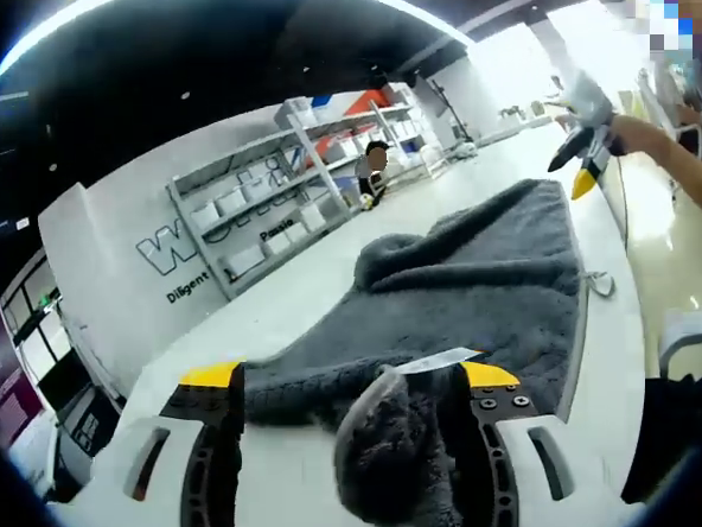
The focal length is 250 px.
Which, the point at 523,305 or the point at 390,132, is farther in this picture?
the point at 390,132

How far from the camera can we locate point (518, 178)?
50.4 cm

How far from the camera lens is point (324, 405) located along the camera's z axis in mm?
179

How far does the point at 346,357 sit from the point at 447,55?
6096 millimetres

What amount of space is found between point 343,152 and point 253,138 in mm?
1182

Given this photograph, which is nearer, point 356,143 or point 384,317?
point 384,317

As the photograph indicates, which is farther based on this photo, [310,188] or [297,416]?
[310,188]

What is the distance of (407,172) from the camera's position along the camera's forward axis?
1.300m

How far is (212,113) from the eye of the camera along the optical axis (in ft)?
7.435

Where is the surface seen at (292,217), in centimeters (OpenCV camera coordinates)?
(-69.7, -54.1, 290.6)

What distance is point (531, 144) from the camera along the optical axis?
78.9 cm

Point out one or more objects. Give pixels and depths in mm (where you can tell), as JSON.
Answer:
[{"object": "thick grey pile towel", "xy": [484, 293], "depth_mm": 232}, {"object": "shelving", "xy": [306, 198]}, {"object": "white care label", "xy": [436, 360]}]

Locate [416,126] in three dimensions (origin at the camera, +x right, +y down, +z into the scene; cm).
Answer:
(116.0, -237.8, 382.5)

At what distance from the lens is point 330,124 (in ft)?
9.345

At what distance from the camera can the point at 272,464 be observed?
0.158 meters

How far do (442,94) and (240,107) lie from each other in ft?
7.885

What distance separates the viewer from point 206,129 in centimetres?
238.7

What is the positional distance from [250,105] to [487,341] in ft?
11.586
